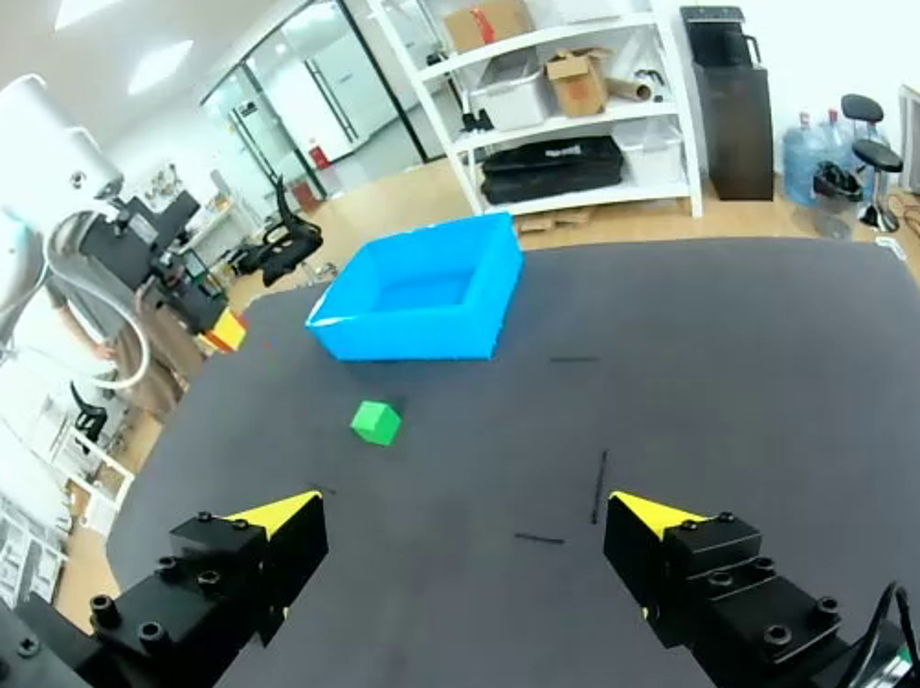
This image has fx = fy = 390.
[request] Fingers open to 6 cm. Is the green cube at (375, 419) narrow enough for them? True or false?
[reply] True.
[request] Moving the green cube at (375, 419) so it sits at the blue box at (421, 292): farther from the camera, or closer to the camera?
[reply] Farther.
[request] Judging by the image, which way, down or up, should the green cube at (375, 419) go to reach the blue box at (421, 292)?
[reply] Up.
